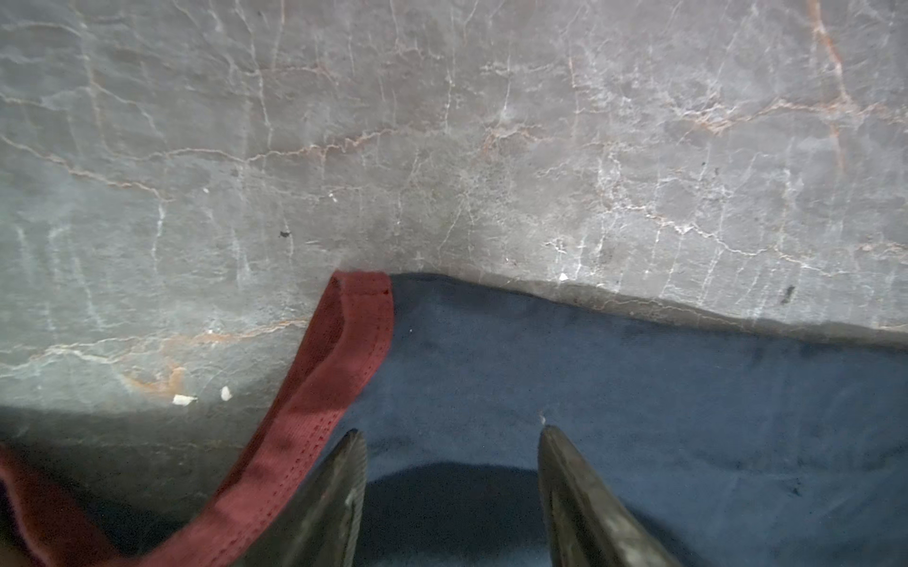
Operator: Suppose a camera move to centre the maroon-trimmed strap at pixel (291,455) is too large. Which side of centre will the maroon-trimmed strap at pixel (291,455) end up on, right or left?
(1) right
(2) left
Robot: 1
Operator: To centre the navy cloth at pixel (742,435) in the photo, should the camera be panned left or right?
(1) left
(2) right
Robot: 2
Operator: Drag the maroon-trimmed strap at pixel (291,455) horizontally toward the nearest side edge of the frame. Which of its sides is at the back, left or right?
(1) left
(2) right
Robot: 2
